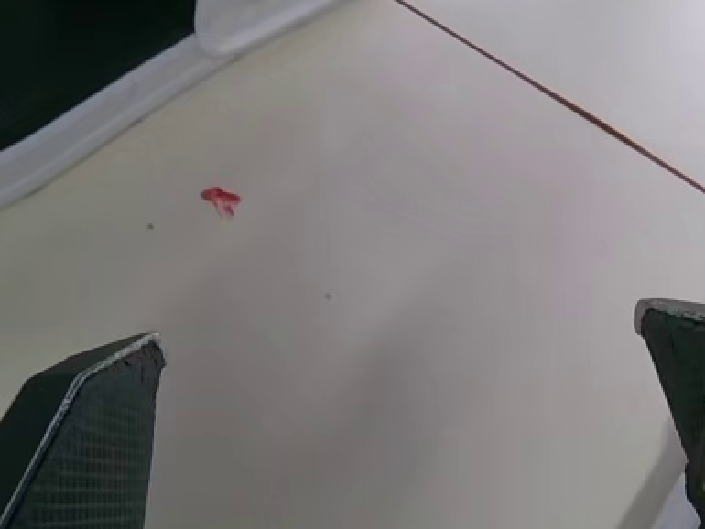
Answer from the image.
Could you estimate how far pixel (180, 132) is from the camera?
23.8 centimeters.
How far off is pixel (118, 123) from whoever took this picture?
23.2 centimeters.
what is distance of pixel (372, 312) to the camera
21.4 centimeters.
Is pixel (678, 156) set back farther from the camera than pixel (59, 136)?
Yep.
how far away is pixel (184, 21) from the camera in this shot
24.0 centimeters.
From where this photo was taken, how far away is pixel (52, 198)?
21.5 centimeters.
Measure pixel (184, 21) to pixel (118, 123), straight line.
4.1 centimeters.
